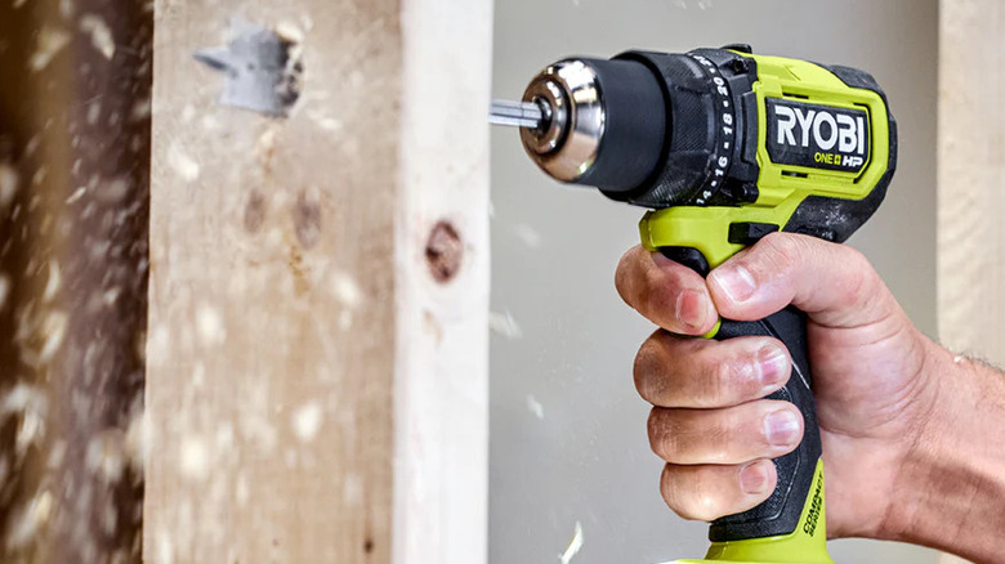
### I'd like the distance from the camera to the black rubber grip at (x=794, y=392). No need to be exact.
53 cm

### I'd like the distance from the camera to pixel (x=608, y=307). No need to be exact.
66 cm

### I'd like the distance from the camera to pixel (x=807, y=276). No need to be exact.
51 cm

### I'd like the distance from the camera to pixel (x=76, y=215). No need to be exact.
38 cm

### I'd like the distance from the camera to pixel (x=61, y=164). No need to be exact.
38 cm

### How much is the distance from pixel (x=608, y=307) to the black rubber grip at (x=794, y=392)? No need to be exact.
15 cm

